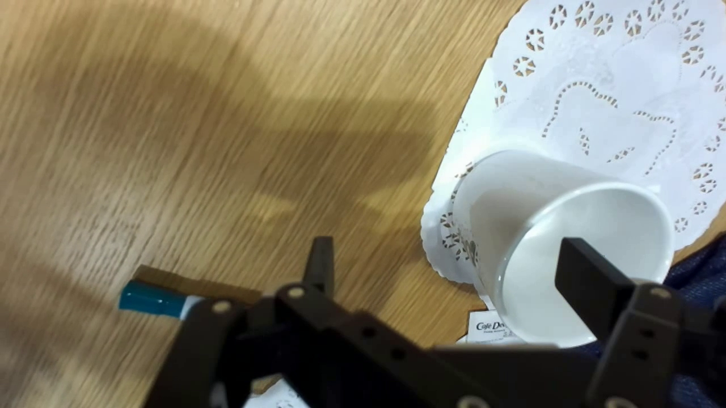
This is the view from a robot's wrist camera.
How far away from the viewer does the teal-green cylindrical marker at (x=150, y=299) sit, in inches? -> Around 9.7 inches.
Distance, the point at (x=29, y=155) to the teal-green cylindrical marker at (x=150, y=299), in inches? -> Around 3.9 inches.
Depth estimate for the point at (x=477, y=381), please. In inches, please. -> Around 3.4 inches.
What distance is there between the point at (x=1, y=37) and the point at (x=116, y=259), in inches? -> Around 4.9 inches.
